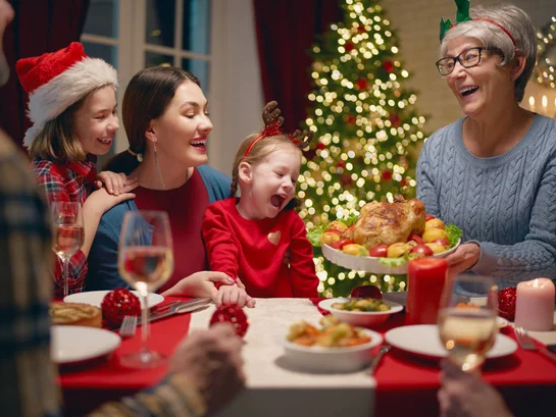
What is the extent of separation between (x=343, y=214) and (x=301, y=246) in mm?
2687

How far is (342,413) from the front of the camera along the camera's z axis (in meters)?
1.15

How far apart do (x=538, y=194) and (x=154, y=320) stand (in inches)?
58.0

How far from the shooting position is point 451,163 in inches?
96.7

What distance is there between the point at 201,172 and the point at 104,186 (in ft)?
1.50

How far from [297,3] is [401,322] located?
5.01m

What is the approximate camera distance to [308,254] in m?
2.53

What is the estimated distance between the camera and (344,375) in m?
1.21

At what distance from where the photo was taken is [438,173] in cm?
249

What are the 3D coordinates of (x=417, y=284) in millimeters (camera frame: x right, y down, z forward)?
(365, 200, 1553)

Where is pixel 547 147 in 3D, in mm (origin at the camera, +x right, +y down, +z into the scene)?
(1002, -228, 2211)

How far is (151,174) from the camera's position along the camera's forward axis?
2.51m

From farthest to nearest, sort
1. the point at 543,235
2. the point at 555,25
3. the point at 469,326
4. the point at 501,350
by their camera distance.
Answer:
the point at 555,25 → the point at 543,235 → the point at 501,350 → the point at 469,326

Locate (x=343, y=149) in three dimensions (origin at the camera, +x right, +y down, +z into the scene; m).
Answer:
(0.60, -0.54, 5.43)

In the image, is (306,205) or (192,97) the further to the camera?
(306,205)

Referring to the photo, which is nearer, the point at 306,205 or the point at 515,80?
the point at 515,80

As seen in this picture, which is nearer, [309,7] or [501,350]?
[501,350]

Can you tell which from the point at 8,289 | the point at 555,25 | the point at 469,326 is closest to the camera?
the point at 8,289

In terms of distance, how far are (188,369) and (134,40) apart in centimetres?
488

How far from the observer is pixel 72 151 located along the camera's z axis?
93.1 inches

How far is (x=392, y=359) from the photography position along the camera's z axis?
132 cm

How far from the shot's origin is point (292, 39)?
20.0 feet

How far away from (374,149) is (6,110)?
306 centimetres
